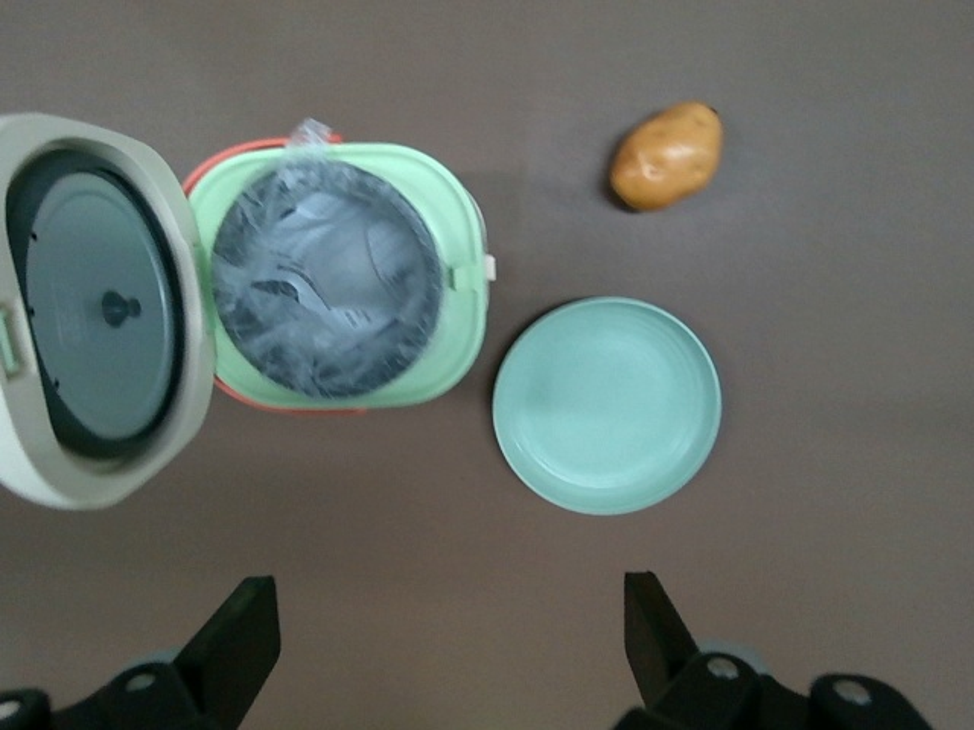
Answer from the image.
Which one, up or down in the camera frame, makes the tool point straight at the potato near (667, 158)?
up
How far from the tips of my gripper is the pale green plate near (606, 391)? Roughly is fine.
39 cm
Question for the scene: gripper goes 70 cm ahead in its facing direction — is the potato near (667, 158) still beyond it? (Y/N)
N
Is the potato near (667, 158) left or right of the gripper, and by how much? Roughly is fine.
14 cm to the right
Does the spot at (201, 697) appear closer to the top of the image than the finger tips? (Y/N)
N
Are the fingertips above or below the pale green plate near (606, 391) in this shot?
below
